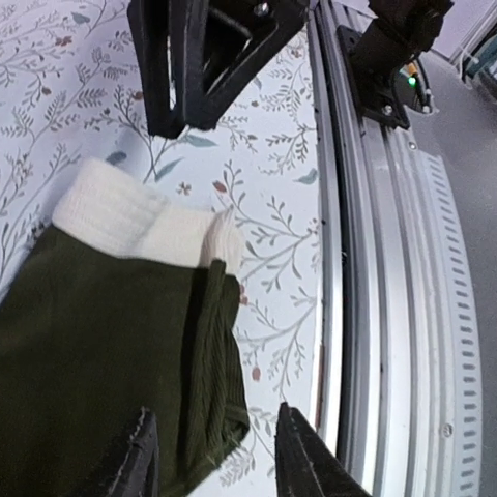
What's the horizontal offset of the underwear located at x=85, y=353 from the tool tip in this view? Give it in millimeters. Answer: Left 69 mm.
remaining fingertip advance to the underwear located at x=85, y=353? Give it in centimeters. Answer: Approximately 6.7 cm.
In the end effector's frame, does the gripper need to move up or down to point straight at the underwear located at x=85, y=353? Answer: Down.
